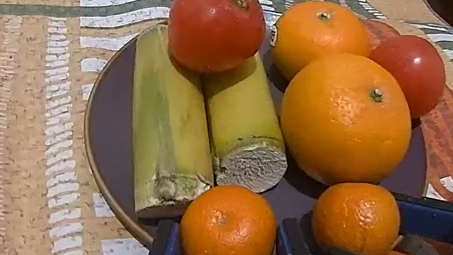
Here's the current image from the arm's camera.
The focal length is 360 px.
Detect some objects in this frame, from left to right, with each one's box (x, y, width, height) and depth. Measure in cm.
1. dark round plate: [84, 39, 342, 207], 17.5 cm
2. sugarcane piece: [132, 24, 82, 194], 13.4 cm
3. sugarcane piece: [202, 53, 85, 139], 15.4 cm
4. red tomato: [370, 35, 75, 84], 17.4 cm

